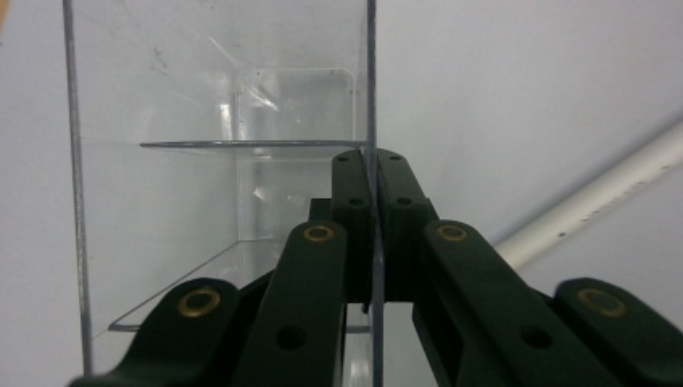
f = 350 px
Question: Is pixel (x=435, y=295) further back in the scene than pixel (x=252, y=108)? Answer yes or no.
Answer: no

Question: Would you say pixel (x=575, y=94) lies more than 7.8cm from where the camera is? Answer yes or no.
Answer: yes

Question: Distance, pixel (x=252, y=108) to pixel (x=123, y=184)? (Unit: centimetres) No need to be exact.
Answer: 9cm

